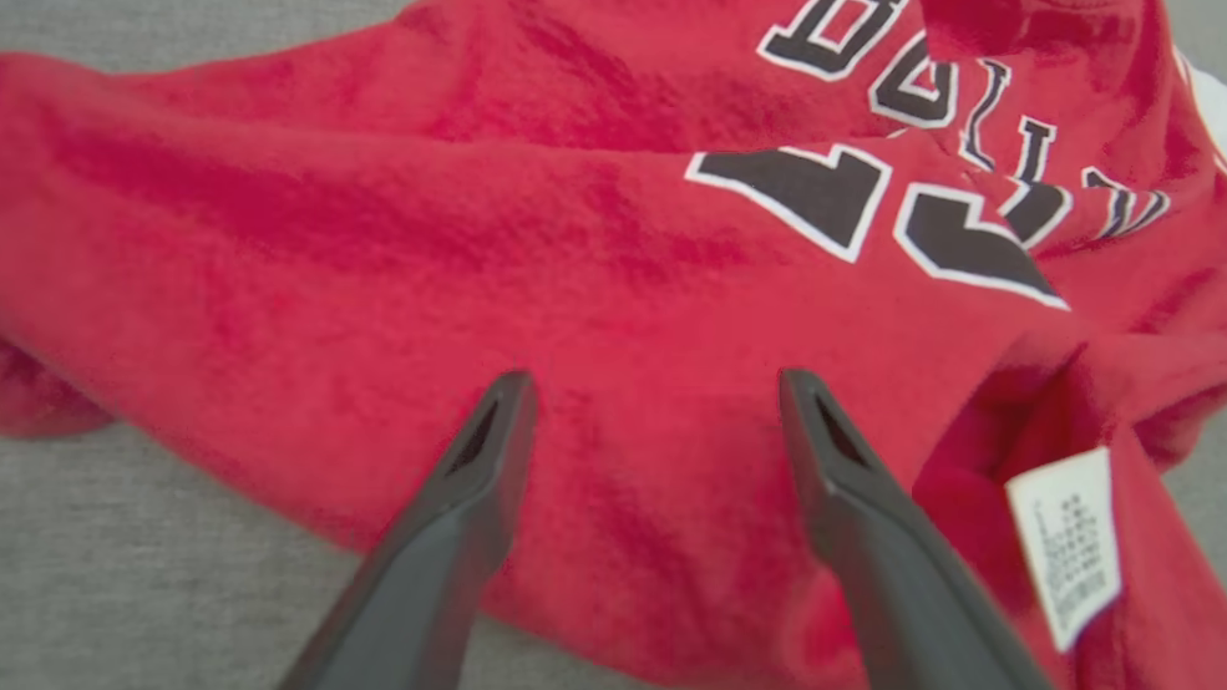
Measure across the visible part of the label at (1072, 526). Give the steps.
Real size ≈ 2.8 cm
Edge pixels: (1055, 462), (1096, 615)
Apparent size = √((1096 − 1055)² + (615 − 462)²) = 158 px
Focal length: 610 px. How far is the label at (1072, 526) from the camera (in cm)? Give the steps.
Depth = focal length × real size ÷ apparent size = 610 × 2.8 ÷ 158 = 10.8 cm
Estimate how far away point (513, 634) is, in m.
0.112
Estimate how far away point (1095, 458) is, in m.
0.112
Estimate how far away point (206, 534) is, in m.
0.104
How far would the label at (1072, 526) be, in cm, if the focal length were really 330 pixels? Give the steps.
Depth = focal length × real size ÷ apparent size = 330 × 2.8 ÷ 158 = 5.8 cm
